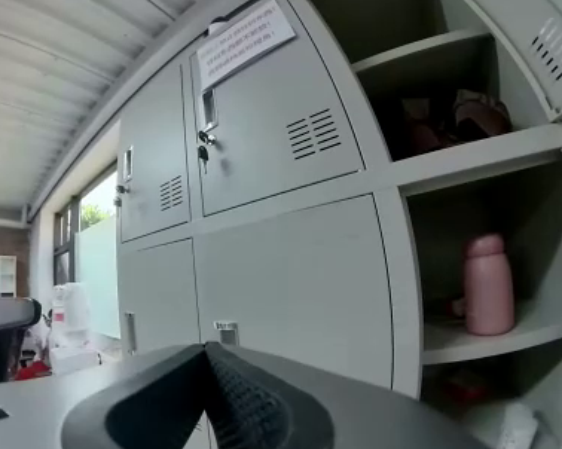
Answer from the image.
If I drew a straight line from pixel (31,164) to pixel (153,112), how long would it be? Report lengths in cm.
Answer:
It comes to 301.7 centimeters.
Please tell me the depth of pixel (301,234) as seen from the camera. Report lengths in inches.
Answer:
12.1 inches, roughly.
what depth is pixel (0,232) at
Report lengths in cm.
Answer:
It's roughly 192.5 centimeters from the lens.
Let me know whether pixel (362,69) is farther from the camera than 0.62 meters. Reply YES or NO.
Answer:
NO
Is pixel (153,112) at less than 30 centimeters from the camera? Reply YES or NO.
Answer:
NO
